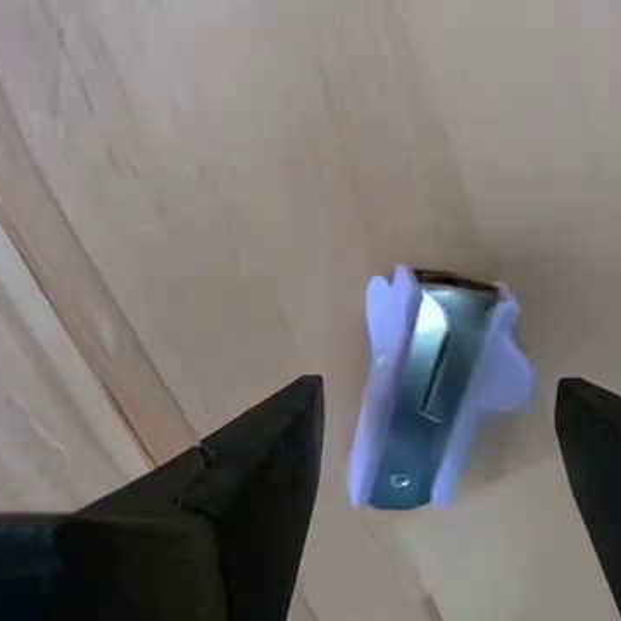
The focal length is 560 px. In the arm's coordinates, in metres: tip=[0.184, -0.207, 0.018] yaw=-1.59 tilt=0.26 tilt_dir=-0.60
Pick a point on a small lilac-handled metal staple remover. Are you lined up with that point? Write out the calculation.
Small lilac-handled metal staple remover: pixel (451, 376)
Going straight down, the gripper lands at: (441, 411)
Offset right in the picture ≈ 0.001 m
Offset up in the picture ≈ 0.008 m
Picture right, in the arm's axes = (cos(yaw), sin(yaw)) = (cos(-1.59), sin(-1.59)) = (-0.019, -1.000)
Picture up, in the arm's axes = (-sin(yaw), cos(yaw)) = (1.000, -0.019)
Move = offset right · picture right + offset up · picture up = 0.001 · (-0.019, -1.000) + 0.008 · (1.000, -0.019) = (0.008, -0.001) m
New position = tip + move = (0.184, -0.207) + (0.008, -0.001) = (0.192, -0.208) m
Distance to move = √(0.008² + (-0.001)²) = 0.008 m
Lined up (within 0.02 m)? 0.008 < 0.02, so yes
